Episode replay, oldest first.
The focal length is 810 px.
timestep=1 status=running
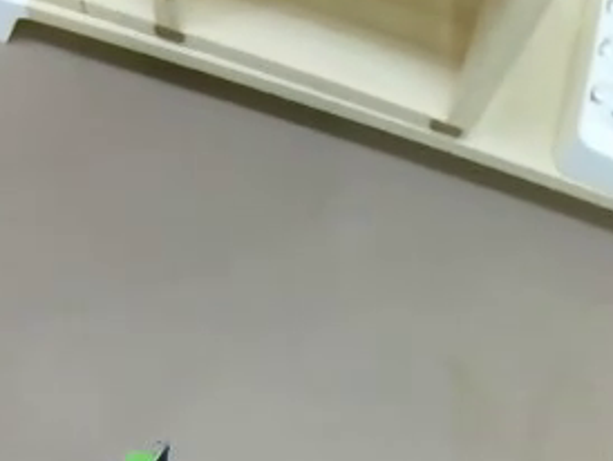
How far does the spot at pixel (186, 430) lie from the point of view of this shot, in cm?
48.3 cm

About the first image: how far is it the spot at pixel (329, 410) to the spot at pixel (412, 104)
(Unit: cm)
19.9 cm

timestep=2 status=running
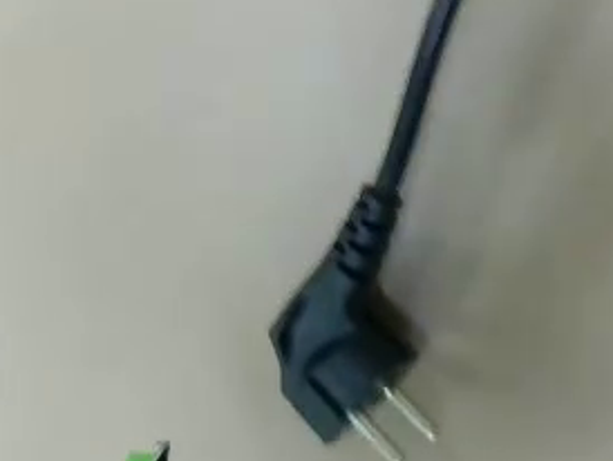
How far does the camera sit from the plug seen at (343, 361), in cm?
20.7 cm

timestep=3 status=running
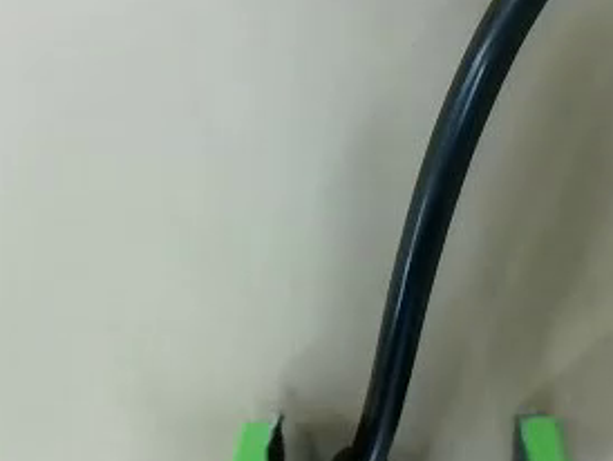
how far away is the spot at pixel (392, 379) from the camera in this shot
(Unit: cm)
13.8 cm

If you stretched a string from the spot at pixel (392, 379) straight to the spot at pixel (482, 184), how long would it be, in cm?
3.7 cm

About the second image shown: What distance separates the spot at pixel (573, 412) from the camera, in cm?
22.1 cm

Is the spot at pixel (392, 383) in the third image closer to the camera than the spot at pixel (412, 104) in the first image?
Yes

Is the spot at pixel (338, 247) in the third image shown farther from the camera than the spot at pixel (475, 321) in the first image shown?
No

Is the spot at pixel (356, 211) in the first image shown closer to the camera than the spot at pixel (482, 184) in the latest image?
No

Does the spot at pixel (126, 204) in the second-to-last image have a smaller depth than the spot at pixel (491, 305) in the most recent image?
No

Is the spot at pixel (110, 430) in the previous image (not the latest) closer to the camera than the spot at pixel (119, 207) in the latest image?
No

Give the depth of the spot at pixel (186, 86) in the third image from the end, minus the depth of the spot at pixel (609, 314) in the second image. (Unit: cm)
35.4 cm

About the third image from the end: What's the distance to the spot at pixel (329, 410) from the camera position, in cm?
49.7 cm

